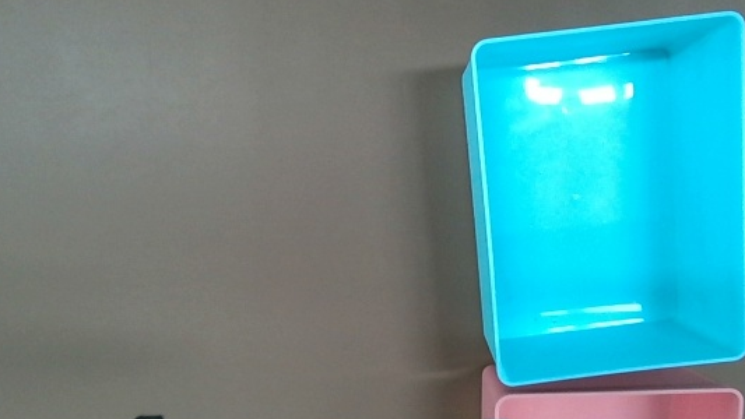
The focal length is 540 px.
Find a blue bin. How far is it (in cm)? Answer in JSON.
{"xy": [607, 129], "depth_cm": 57.9}
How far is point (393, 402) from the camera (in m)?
0.618
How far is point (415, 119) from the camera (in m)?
0.575
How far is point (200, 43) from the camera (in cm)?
56.2
